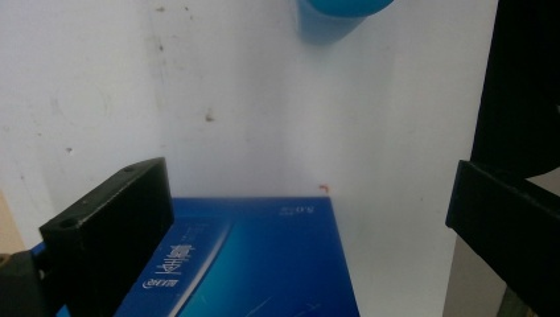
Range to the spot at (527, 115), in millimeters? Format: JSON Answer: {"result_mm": 269}
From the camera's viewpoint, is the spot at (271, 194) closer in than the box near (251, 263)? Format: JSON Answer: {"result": false}
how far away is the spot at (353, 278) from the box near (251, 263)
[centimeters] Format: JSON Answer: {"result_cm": 18.1}
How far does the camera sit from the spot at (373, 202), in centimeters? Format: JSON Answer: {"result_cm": 30.2}
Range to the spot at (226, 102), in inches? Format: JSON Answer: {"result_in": 10.8}
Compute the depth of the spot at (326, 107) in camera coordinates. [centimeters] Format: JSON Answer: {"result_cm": 27.2}
